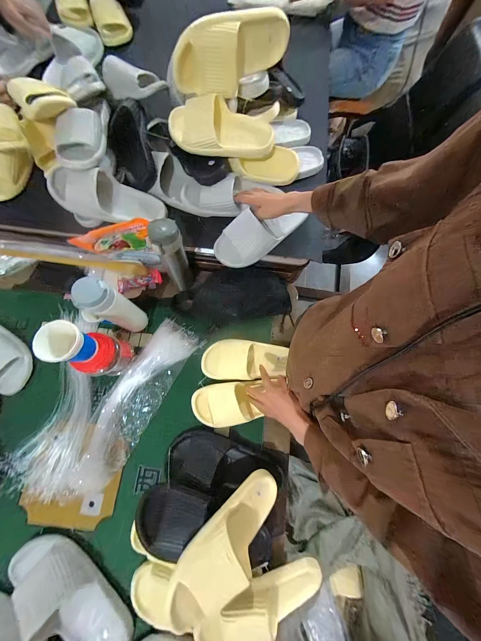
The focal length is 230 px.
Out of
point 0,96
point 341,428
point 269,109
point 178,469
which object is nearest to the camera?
point 341,428

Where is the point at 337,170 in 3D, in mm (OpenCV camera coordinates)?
(435, -671, 1010)

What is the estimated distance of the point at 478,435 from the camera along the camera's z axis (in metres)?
0.146

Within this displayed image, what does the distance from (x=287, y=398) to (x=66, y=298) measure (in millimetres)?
684

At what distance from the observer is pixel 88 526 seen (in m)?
0.503

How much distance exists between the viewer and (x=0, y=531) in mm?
503

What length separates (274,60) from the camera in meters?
0.527

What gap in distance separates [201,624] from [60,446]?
0.459 m

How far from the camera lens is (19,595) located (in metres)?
0.439

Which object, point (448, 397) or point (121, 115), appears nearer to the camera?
point (448, 397)

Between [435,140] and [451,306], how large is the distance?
112.8cm

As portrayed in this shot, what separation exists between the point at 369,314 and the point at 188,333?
0.457 metres

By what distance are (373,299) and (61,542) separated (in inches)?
30.99

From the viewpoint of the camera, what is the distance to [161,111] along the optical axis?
63.5cm

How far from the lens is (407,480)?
18.5 centimetres

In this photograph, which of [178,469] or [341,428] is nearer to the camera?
[341,428]

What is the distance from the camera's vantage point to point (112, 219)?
0.560 m

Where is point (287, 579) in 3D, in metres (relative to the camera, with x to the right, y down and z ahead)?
(0.099, 0.544, 0.475)

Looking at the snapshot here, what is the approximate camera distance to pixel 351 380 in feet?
0.905

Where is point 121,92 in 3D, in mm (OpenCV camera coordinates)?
(-307, -591, 585)

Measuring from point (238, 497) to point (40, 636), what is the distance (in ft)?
1.510

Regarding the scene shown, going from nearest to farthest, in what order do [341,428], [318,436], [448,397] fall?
[448,397], [341,428], [318,436]
